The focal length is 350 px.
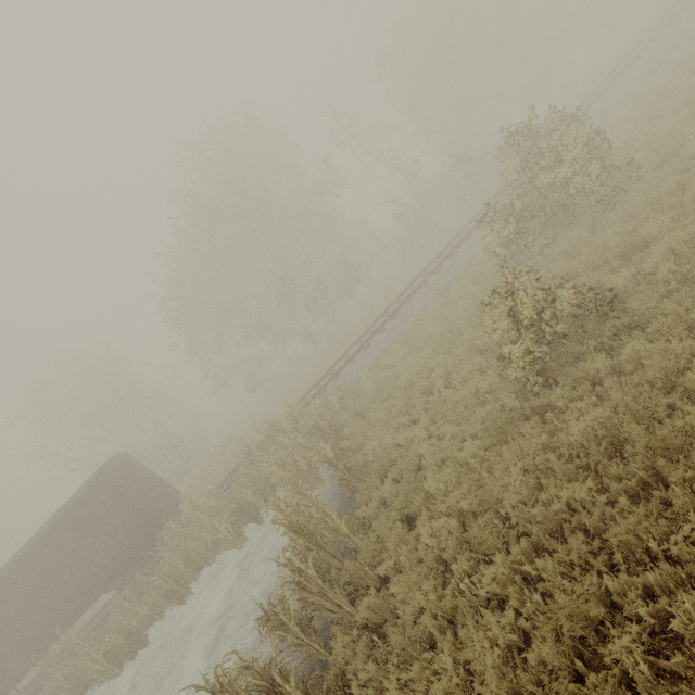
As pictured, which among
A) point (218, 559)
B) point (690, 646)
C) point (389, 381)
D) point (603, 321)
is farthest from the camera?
point (218, 559)

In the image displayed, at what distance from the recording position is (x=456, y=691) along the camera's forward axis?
414 cm

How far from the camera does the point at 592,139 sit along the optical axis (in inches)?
383

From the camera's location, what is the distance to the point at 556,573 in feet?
14.6

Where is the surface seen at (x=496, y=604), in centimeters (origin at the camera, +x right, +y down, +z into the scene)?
(205, 352, 476)

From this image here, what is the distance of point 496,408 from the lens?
678cm

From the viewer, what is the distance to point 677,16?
60.1ft

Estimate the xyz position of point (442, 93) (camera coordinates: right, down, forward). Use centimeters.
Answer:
(728, -1942, 2661)

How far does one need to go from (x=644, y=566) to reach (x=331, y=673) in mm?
4403

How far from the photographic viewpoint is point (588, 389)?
6.00m

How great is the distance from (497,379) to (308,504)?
236 inches

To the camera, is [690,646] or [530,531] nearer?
[690,646]

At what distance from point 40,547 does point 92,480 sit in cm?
337

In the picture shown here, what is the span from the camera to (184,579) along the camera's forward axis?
13.1m

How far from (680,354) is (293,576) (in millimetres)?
7316

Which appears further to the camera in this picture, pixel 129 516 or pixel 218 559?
pixel 129 516

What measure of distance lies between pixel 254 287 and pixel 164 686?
75.0 feet

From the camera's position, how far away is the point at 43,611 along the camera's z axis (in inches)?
586

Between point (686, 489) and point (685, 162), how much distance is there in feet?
28.5

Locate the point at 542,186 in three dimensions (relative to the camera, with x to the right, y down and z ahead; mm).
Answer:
(5732, -4742, 10219)

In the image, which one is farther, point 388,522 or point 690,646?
point 388,522

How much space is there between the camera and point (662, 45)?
17.0 metres

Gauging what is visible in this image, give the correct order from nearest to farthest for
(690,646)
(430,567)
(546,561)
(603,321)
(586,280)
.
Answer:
(690,646) → (546,561) → (430,567) → (603,321) → (586,280)
